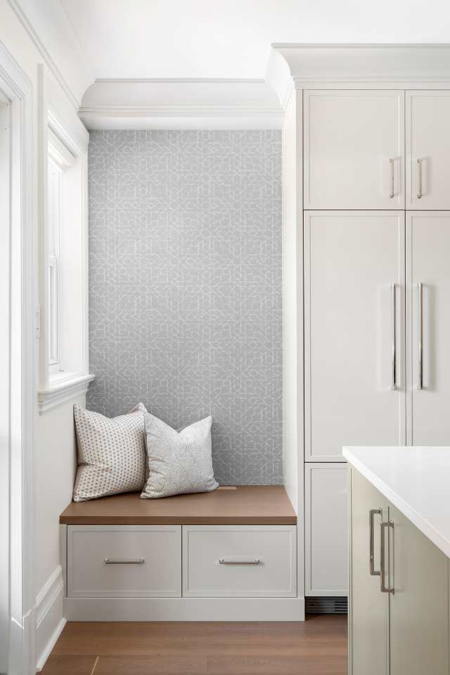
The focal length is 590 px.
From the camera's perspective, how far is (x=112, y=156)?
10.8 feet

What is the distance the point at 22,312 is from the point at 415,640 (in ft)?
5.32

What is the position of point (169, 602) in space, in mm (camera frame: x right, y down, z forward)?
(-255, 1225, 2730)

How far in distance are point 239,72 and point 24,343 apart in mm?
1755

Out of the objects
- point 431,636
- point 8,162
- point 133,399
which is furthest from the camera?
point 133,399

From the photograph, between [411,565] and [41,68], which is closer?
[411,565]

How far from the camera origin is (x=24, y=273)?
7.11 ft

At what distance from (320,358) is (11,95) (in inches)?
66.0

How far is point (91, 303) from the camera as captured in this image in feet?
10.8

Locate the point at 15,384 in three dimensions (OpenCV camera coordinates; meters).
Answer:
(-0.76, 0.17, 2.14)

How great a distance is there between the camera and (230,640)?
2.55 meters

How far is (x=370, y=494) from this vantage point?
1.66m

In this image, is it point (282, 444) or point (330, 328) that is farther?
point (282, 444)

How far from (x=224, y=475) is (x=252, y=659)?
1.06m

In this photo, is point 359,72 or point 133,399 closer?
point 359,72

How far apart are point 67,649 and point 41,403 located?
105cm

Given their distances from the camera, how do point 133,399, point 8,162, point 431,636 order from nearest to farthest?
point 431,636 → point 8,162 → point 133,399

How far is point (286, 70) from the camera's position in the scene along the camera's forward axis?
275 centimetres

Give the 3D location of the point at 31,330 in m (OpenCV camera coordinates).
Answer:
(-0.73, -0.03, 2.23)

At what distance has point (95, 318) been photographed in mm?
3303

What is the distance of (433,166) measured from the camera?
275 cm

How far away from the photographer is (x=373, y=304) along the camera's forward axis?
2764 mm

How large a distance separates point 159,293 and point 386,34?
1685 millimetres
